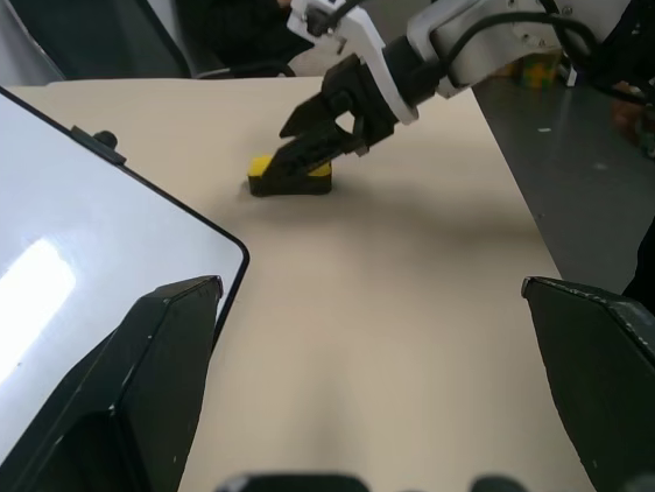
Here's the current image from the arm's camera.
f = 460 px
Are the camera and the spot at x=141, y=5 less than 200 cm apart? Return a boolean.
True

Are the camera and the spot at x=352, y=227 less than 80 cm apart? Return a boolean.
True

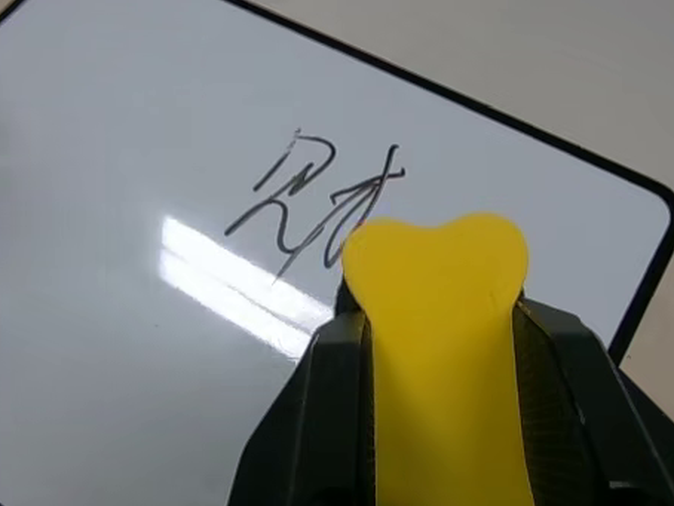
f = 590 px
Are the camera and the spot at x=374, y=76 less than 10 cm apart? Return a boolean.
False

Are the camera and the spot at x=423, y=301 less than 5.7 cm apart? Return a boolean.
False

